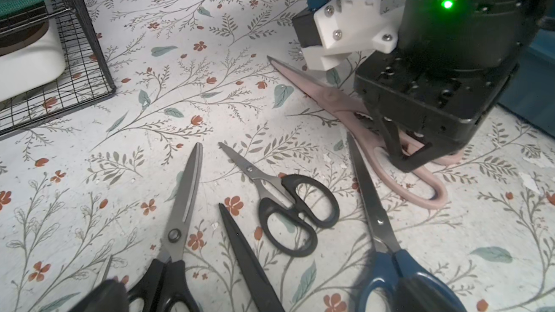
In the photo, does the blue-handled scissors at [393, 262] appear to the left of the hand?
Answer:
No.
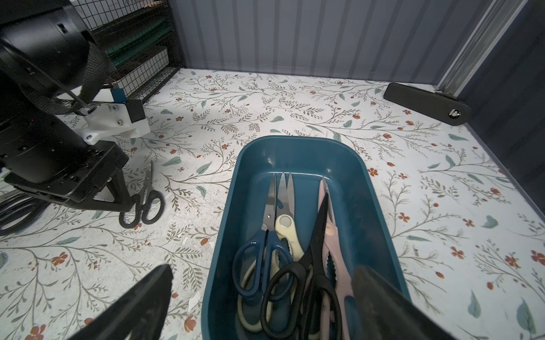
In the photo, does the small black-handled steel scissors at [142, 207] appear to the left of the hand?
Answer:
Yes.
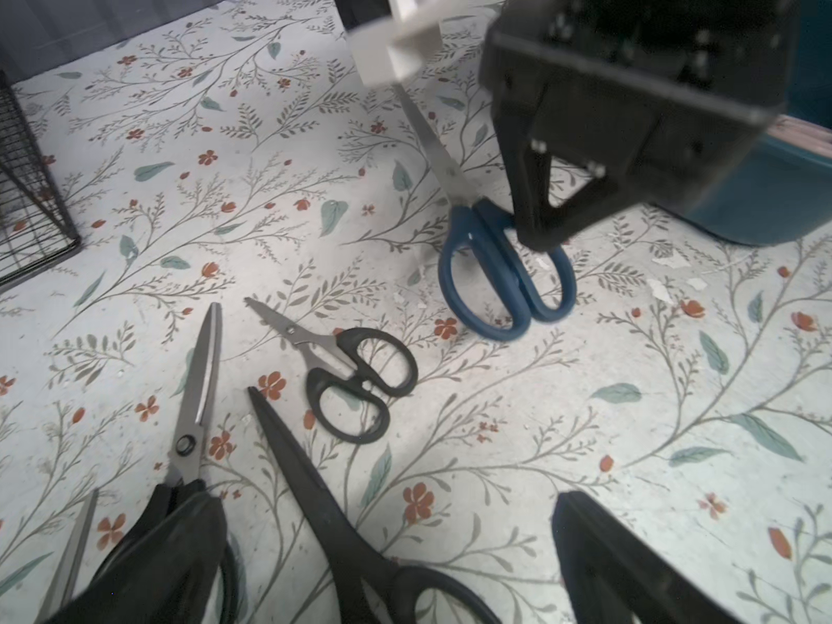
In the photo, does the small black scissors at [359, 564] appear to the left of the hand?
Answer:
Yes.
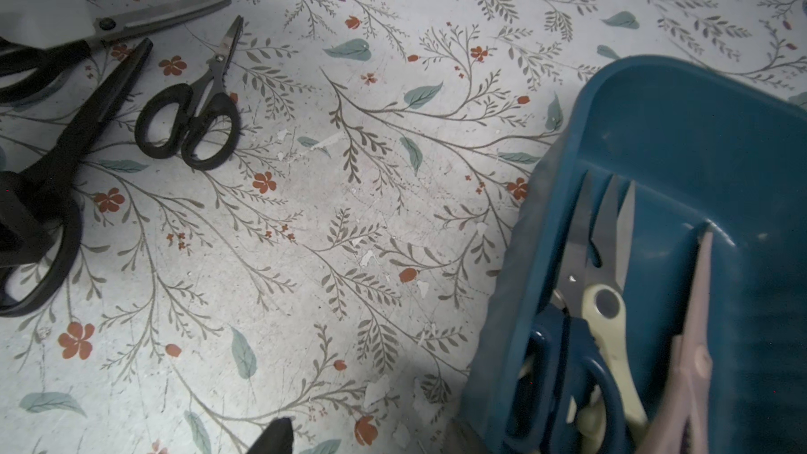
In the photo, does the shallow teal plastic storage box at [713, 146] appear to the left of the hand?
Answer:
No.
